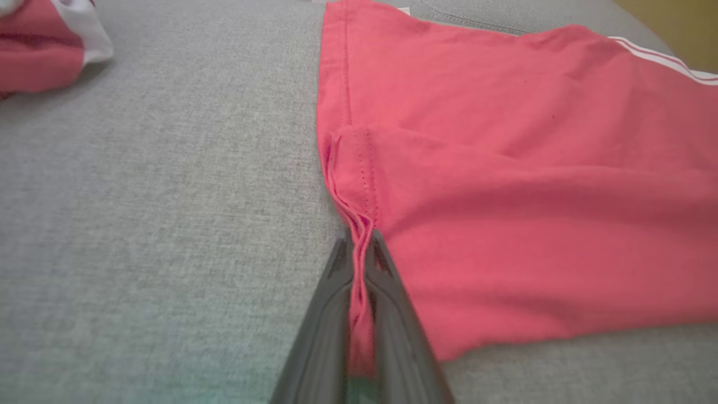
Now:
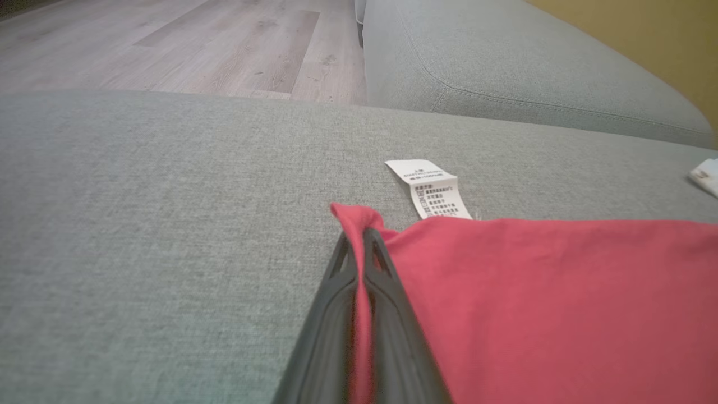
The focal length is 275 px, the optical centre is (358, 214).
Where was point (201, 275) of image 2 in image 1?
[249, 52]
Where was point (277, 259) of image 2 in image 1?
[293, 50]
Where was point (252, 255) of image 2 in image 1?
[278, 47]
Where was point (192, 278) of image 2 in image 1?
[244, 52]
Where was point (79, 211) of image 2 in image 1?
[168, 26]
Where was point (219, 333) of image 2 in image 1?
[261, 69]
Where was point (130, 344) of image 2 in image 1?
[214, 69]
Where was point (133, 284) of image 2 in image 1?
[210, 52]
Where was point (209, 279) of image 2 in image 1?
[254, 53]
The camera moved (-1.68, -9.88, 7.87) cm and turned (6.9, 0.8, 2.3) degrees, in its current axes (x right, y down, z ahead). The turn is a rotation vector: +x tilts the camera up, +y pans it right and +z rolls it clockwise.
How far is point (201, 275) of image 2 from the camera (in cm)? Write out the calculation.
Same point in image 1: (249, 52)
Lens distortion: small
Corrected for the turn = (249, 52) rotated by (-6.9, -0.8, -2.3) degrees = (246, 97)
Disparity in y = 97 - 275 = -178 px
Pixels from centre = 97 - 214 = -117 px
Depth = (focal length × move down - pixels from centre × move ahead) / disparity = (275 × (-9.88) - (-117) × 7.87) / (-178) = (-2717 - (-920.79)) / (-178) = -1796.21 / (-178) = 10.1 cm
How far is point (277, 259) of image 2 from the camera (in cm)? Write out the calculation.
Same point in image 1: (293, 50)
Lens distortion: small
Corrected for the turn = (293, 50) rotated by (-6.9, -0.8, -2.3) degrees = (287, 94)
Disparity in y = 94 - 259 = -165 px
Pixels from centre = 94 - 214 = -120 px
Depth = (focal length × move down - pixels from centre × move ahead) / disparity = (275 × (-9.88) - (-120) × 7.87) / (-165) = (-2717 - (-944.4)) / (-165) = -1772.6 / (-165) = 10.7 cm
